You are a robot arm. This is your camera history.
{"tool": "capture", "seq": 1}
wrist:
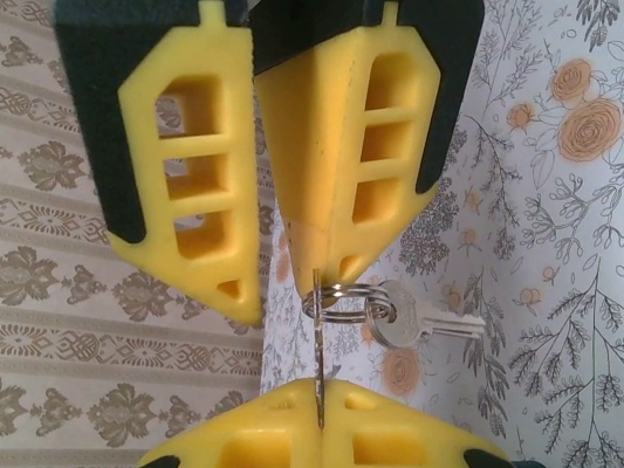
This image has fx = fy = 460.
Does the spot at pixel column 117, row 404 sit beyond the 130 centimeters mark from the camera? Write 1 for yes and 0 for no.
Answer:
0
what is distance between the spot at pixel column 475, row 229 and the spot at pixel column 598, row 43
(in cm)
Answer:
14.0 centimeters
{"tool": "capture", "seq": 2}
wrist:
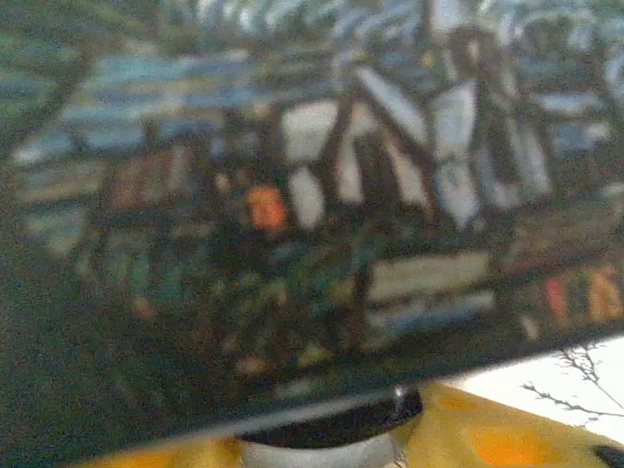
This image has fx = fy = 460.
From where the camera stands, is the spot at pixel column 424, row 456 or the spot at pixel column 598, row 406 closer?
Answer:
The spot at pixel column 424, row 456
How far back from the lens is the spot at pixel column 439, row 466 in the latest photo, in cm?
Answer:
6.8 centimeters
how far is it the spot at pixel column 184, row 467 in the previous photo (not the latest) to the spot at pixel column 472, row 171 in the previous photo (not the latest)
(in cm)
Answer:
33.3 centimeters
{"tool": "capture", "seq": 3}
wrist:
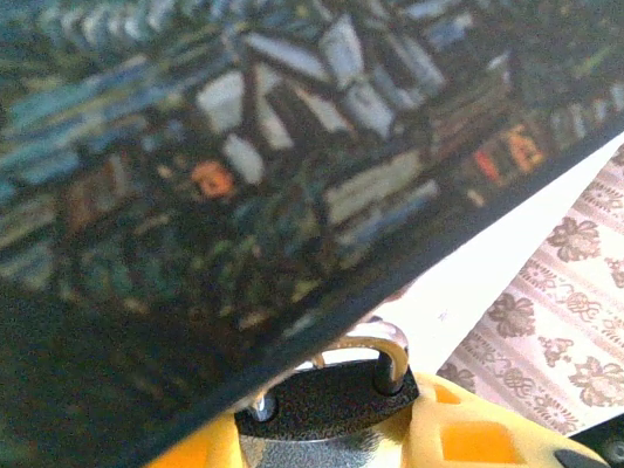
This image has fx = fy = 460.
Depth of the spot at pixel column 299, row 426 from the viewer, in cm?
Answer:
8.1 centimeters
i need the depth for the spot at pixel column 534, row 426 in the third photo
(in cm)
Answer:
7.0 centimeters
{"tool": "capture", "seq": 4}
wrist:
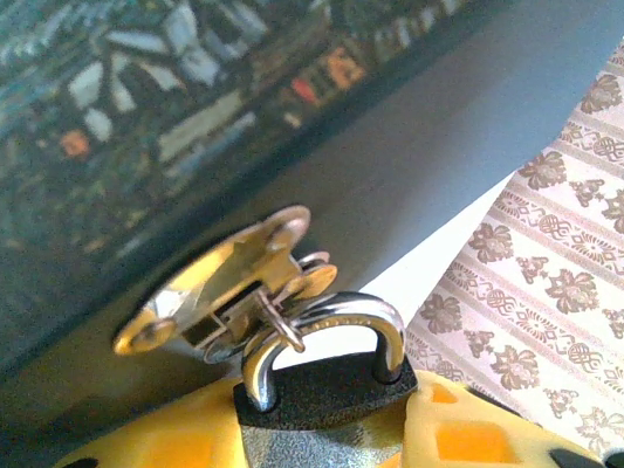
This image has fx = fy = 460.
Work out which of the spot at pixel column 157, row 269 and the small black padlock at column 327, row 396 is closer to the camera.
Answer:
The spot at pixel column 157, row 269
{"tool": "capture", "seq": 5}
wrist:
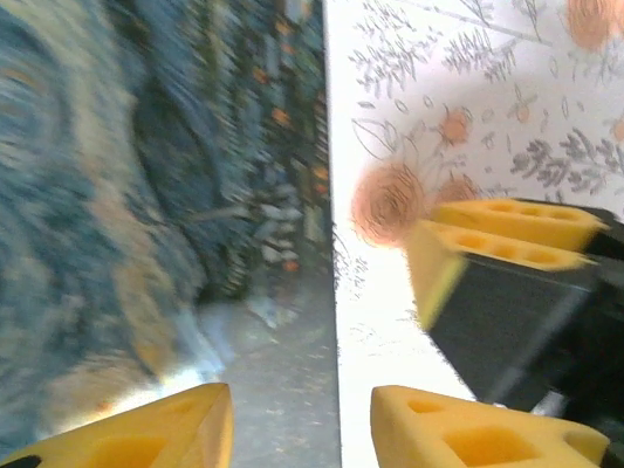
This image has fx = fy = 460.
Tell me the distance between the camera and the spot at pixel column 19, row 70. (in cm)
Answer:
14.2 centimeters
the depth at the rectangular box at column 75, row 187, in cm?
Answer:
15.4 centimeters
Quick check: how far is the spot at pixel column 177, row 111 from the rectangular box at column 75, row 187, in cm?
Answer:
4.4 centimeters
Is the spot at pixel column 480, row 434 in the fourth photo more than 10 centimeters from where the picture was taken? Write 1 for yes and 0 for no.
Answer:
0
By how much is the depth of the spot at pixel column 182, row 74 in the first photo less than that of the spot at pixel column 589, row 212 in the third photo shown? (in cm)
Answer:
58.1 centimeters
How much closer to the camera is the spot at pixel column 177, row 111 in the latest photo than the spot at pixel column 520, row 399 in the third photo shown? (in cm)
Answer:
48.0 centimeters
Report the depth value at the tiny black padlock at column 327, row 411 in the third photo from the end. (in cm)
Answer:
8.2 centimeters
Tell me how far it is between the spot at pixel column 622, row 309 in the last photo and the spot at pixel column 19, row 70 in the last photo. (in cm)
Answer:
19.4 centimeters
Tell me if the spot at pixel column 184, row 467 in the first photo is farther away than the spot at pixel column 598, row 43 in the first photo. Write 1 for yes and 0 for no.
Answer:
0
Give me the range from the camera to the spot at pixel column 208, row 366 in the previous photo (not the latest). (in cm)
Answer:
7.7 centimeters
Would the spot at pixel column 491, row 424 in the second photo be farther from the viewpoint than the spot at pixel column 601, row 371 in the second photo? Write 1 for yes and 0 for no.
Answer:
0
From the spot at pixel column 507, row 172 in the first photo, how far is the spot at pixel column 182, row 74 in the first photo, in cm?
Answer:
30.2 centimeters
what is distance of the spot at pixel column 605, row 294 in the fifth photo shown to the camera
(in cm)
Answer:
12.9 centimeters
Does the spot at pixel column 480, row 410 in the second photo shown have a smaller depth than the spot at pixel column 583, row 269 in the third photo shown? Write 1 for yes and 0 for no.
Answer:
1
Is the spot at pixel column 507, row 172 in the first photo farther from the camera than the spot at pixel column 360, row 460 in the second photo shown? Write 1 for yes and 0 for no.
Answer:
1
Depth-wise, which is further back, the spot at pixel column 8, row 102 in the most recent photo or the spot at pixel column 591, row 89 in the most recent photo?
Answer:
The spot at pixel column 591, row 89 in the most recent photo
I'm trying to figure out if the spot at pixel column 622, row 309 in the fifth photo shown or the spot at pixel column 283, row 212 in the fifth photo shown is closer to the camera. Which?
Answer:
The spot at pixel column 622, row 309 in the fifth photo shown
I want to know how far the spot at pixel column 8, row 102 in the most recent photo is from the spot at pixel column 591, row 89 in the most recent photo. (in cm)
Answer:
29.1 centimeters
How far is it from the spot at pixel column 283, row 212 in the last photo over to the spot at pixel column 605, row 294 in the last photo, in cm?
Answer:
11.7 centimeters
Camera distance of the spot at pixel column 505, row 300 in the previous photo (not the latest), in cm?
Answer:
70.8 centimeters
